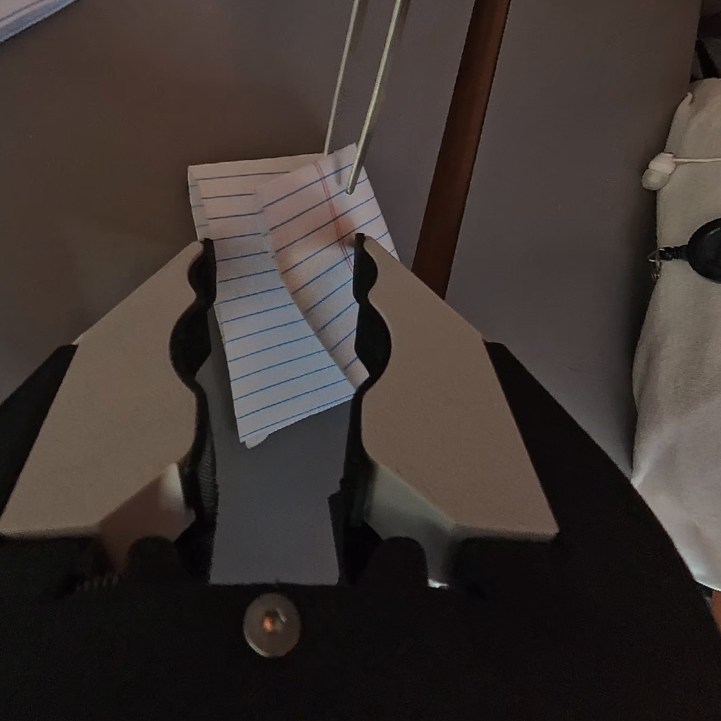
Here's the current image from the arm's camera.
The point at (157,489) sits 6.8 centimetres from the camera.
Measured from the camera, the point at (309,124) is 16.4 centimetres away.
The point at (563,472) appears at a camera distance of 7.8 centimetres.
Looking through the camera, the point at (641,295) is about 29.9 centimetres away.
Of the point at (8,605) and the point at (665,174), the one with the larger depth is the point at (665,174).
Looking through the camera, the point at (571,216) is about 25.6 centimetres away.
